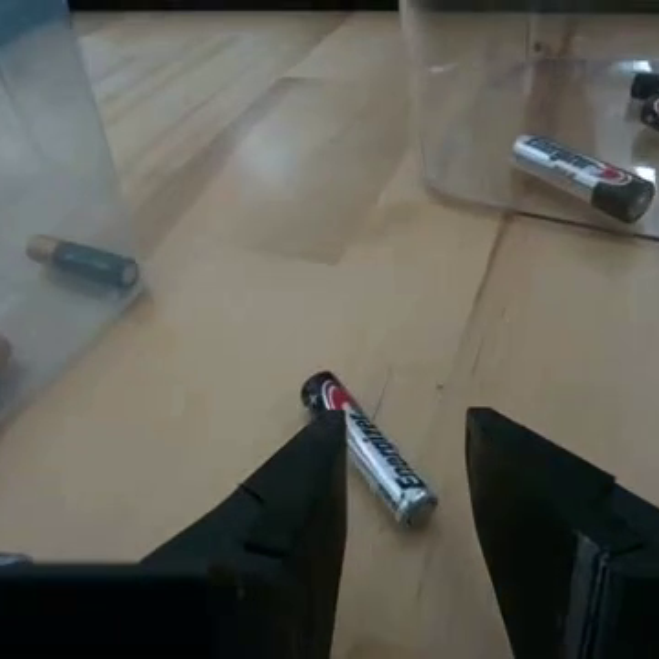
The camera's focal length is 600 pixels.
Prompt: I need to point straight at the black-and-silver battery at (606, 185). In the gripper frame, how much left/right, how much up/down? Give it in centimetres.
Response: right: 7.4 centimetres; up: 3.6 centimetres

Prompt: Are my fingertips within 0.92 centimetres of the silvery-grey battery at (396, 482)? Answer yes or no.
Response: no

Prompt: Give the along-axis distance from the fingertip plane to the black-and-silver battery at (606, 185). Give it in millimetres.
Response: 98 millimetres

